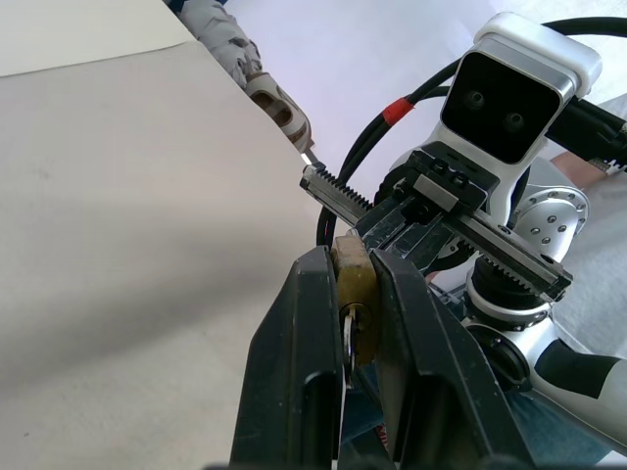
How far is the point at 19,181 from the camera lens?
0.739 feet

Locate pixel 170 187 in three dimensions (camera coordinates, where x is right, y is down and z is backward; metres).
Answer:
(-0.118, -0.043, -0.321)

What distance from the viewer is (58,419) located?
180 mm

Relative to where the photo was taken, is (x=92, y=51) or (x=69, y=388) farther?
(x=92, y=51)

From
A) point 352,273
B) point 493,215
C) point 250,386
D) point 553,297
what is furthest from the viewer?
point 493,215

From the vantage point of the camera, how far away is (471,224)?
0.498 ft

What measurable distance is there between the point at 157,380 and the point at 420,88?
0.212 m

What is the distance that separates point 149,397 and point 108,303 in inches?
2.38

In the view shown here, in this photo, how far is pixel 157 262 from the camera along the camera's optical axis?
27.3 centimetres

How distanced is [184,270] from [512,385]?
0.271m

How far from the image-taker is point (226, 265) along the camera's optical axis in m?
0.325

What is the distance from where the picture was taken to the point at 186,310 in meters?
0.270

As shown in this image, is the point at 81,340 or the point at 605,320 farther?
the point at 605,320

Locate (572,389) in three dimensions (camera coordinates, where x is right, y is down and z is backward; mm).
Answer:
(193, 112, -285)

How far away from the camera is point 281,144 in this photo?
1.718 ft

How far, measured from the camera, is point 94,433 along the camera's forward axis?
188 mm
